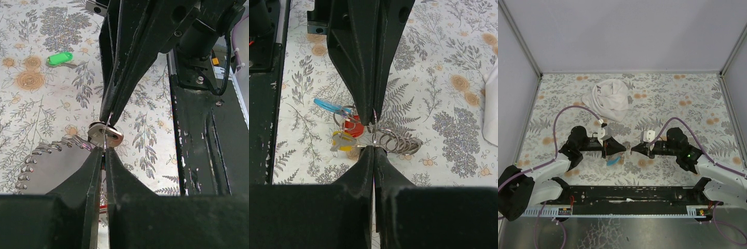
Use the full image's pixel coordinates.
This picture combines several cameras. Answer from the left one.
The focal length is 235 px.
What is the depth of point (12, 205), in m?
0.033
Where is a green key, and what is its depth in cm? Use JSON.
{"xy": [60, 58], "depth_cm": 40.5}
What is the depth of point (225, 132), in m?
0.362
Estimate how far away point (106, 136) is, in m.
0.162
